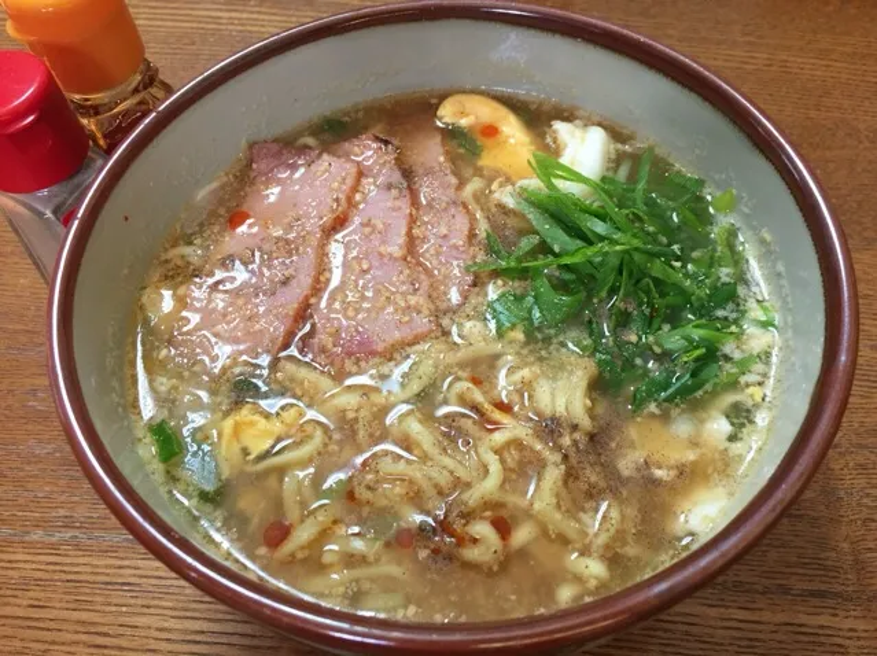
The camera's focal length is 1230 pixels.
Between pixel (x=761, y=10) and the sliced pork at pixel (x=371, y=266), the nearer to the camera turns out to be the sliced pork at pixel (x=371, y=266).
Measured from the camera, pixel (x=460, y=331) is 29.9 centimetres away.
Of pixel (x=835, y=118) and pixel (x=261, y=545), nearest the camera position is pixel (x=261, y=545).
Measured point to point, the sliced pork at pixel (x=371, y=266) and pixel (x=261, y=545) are 7.6 centimetres apart.
